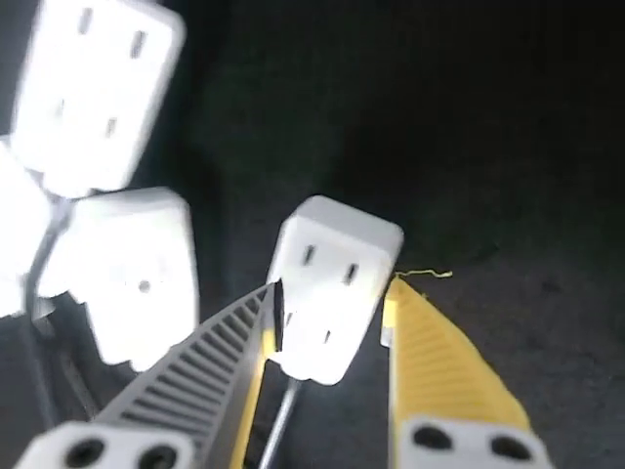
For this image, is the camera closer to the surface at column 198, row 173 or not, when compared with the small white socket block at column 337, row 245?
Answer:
no
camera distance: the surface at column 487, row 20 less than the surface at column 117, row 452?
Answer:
no
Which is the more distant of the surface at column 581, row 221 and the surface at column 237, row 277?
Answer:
surface at column 237, row 277
